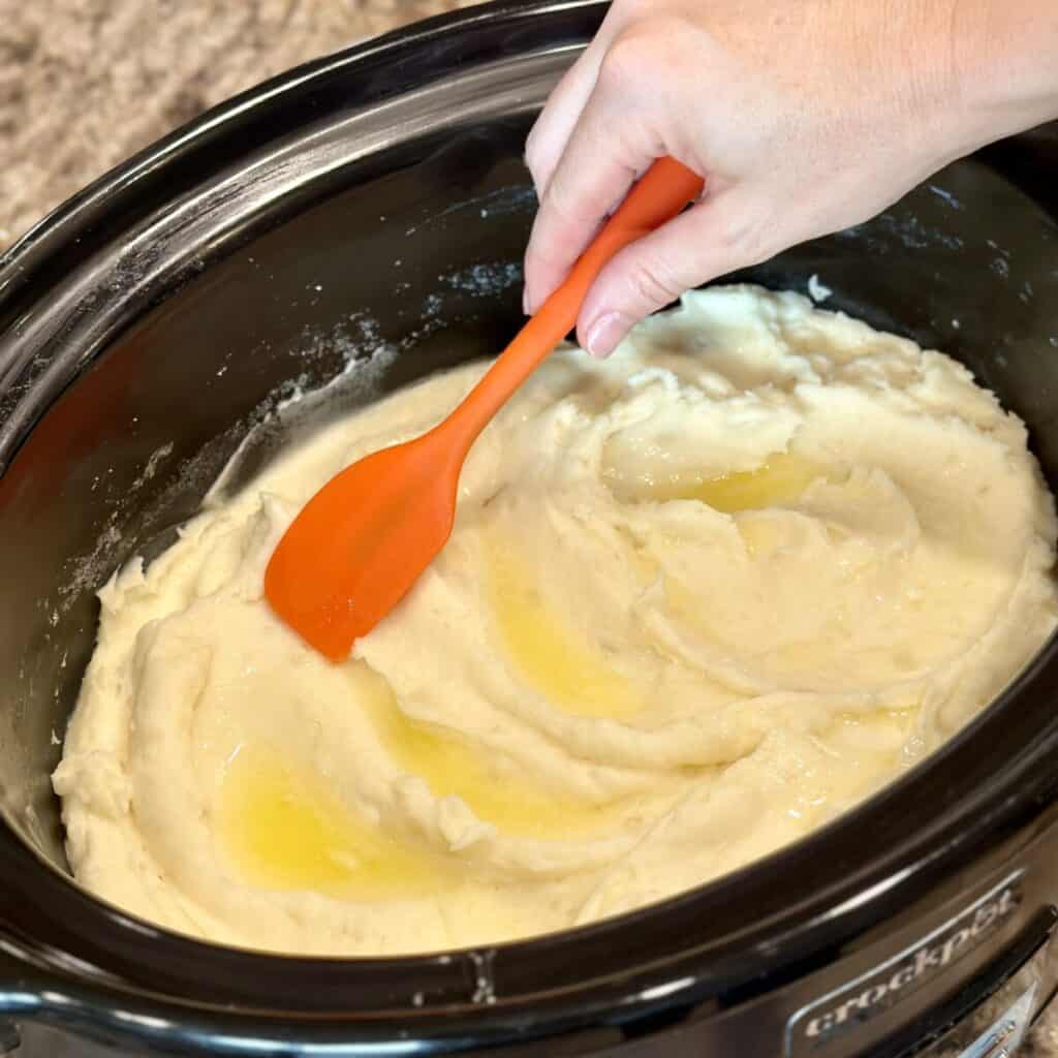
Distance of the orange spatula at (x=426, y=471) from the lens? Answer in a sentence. The depth of the orange spatula at (x=426, y=471) is 24.9 inches.
